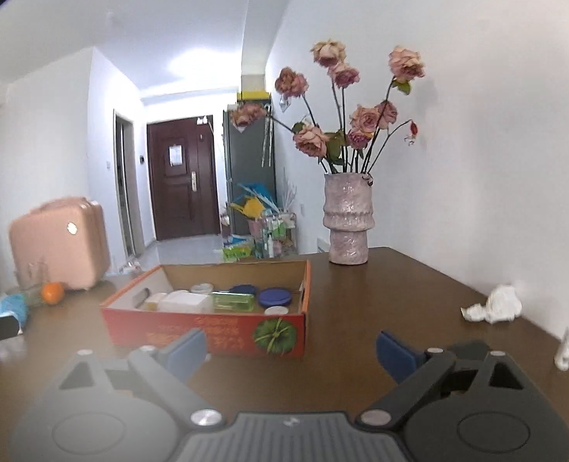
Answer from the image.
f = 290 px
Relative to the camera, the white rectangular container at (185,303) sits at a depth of 0.45 m.
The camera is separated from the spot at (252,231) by 3.06 m.
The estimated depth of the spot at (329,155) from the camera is 0.69 m.
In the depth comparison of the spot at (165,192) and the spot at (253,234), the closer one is the spot at (253,234).
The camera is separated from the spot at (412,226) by 0.79 m.
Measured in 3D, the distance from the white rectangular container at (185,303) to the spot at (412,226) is 0.65 m.
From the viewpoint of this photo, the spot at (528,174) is 0.37 m away.
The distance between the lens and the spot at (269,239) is 2.42 m.
